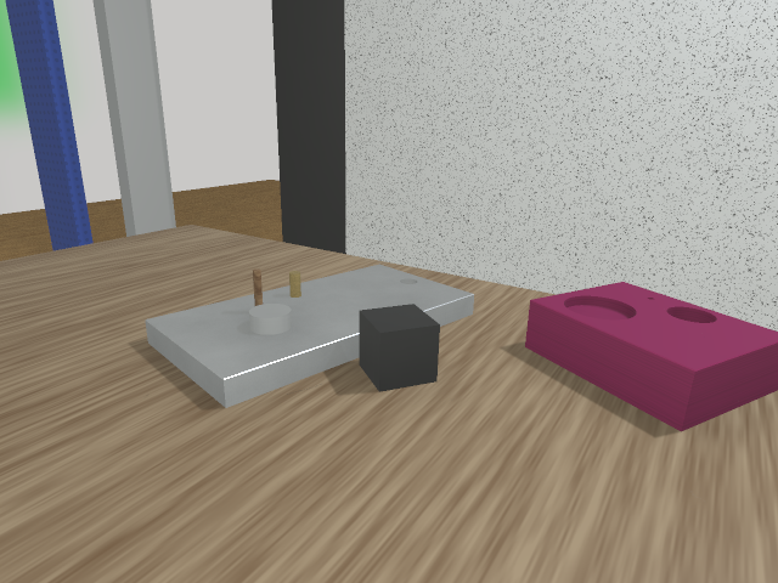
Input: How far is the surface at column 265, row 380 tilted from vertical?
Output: 0 deg
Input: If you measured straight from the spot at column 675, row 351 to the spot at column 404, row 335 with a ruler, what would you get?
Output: 13.4 cm
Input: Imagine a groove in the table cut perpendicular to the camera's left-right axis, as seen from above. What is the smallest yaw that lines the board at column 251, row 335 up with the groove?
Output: 46 deg
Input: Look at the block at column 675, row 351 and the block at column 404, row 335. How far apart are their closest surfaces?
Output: 7.4 cm
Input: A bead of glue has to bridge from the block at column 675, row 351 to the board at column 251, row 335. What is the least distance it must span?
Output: 5.8 cm
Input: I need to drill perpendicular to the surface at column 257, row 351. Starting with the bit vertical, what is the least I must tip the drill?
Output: 0 deg
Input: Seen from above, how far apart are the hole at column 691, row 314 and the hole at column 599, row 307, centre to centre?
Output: 5.1 cm
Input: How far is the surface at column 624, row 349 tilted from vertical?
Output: 1 deg
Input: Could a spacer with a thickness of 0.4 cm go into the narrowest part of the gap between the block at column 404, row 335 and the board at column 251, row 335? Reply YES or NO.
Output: YES
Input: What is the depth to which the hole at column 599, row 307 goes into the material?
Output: 0.6 cm
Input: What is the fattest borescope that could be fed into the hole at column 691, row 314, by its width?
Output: 2.6 cm
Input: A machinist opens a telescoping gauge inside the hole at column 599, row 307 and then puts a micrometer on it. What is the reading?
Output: 4.1 cm
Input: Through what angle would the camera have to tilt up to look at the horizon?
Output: 19 deg
